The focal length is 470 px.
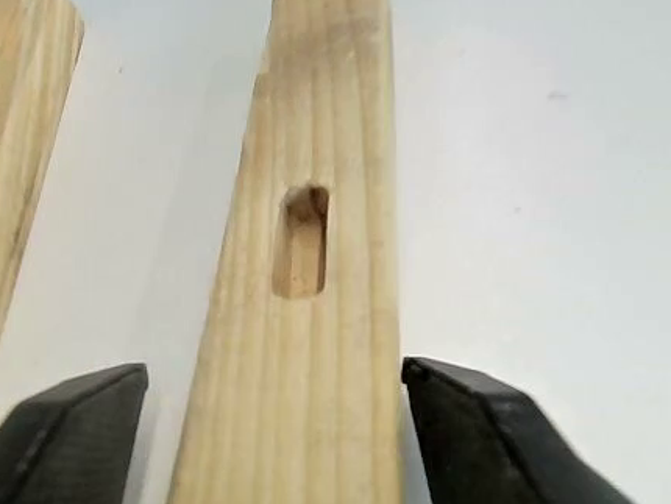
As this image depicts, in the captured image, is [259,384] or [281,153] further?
[281,153]

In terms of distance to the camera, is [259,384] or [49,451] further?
[259,384]

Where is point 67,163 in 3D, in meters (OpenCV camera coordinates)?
(-0.095, -0.031, 0.166)

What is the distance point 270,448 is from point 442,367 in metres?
0.035

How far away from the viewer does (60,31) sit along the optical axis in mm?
192

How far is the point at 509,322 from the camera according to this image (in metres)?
0.119

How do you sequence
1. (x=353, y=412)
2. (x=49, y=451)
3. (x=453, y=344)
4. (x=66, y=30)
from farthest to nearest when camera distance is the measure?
(x=66, y=30) > (x=453, y=344) > (x=353, y=412) > (x=49, y=451)

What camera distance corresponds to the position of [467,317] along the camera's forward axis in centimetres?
12.1

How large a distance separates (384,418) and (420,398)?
0.040 ft

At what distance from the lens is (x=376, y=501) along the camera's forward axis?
0.073 metres

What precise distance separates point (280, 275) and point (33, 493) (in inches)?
2.44

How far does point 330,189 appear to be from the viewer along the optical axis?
11.4 centimetres

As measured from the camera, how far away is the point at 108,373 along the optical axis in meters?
0.085

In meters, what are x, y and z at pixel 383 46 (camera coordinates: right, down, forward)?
(0.013, -0.058, 0.147)

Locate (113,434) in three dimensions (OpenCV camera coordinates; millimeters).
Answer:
(-40, 33, 79)

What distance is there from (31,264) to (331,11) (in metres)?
0.122

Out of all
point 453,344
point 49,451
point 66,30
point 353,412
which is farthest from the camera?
point 66,30

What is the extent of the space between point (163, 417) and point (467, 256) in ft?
0.293

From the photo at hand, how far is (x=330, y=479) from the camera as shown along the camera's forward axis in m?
0.075

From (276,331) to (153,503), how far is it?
0.162 feet

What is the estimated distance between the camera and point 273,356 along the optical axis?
0.297 feet

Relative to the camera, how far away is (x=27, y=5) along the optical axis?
18.4 cm
